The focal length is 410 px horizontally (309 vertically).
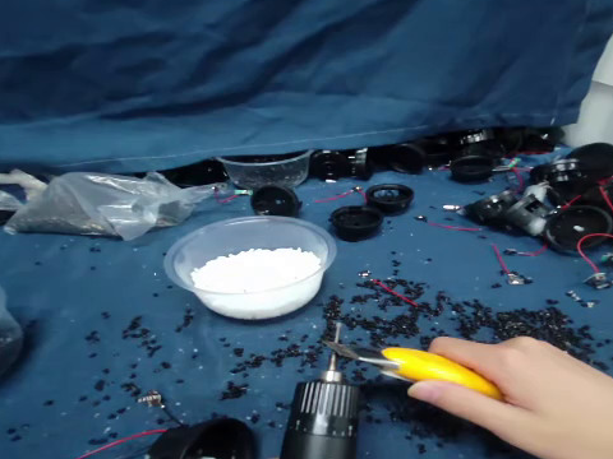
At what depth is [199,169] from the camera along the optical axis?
1.991ft

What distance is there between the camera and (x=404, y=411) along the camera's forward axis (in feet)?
0.824

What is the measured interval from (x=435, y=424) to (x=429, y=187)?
16.22 inches

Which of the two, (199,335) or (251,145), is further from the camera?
(251,145)

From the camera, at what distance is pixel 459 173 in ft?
1.886

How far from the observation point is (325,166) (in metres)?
0.586

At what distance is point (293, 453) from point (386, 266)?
0.844 ft

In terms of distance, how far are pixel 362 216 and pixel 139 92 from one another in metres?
0.329

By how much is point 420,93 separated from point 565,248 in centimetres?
31.1

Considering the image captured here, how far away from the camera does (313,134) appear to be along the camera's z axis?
1.836 feet

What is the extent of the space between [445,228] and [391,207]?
0.073m

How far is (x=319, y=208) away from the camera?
518 millimetres

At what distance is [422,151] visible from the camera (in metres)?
0.579

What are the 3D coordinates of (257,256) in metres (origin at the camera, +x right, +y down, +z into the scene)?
(-0.047, 0.035, 0.399)

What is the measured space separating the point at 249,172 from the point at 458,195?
0.288 meters

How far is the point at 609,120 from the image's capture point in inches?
22.62

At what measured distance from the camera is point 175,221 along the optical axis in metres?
0.498

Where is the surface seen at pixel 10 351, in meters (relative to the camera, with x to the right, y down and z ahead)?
(-0.225, 0.124, 0.311)

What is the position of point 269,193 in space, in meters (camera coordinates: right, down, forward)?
(-0.043, -0.055, 0.494)
